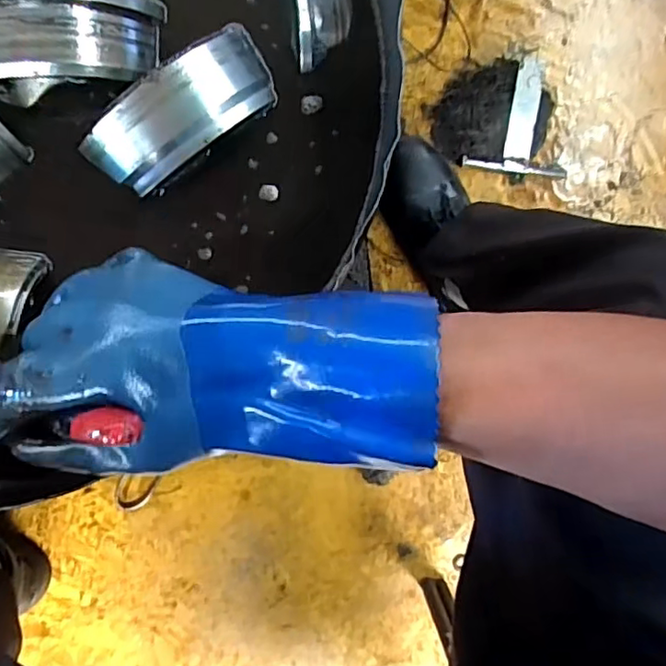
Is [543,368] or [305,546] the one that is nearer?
[543,368]

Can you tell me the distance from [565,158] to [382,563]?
61.6 centimetres

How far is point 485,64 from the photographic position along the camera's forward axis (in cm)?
80.7

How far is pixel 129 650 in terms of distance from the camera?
772 mm

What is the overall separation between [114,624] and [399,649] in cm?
38.0

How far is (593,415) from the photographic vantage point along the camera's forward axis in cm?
24.2

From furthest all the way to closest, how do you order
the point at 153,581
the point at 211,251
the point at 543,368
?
1. the point at 153,581
2. the point at 211,251
3. the point at 543,368

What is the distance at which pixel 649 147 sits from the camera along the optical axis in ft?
2.80

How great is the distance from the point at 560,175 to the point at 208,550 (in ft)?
2.28

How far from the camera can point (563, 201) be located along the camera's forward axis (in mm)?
832

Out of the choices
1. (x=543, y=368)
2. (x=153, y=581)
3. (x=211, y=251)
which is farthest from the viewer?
(x=153, y=581)

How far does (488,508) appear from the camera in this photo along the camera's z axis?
45.7 centimetres

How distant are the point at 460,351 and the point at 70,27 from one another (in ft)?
1.16

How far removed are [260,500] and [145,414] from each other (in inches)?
22.22

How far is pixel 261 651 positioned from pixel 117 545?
23.8 centimetres

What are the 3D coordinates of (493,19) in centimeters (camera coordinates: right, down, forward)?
(21.8, -42.6, 81.2)

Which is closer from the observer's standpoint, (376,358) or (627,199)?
(376,358)

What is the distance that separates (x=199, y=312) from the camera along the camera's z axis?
268 millimetres

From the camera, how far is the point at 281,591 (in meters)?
0.80

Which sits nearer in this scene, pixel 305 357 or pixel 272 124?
pixel 305 357

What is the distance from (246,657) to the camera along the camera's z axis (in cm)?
79.1

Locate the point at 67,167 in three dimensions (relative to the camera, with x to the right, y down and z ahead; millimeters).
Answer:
(-184, -114, 414)

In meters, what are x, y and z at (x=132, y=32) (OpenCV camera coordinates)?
(-0.141, -0.212, 0.422)
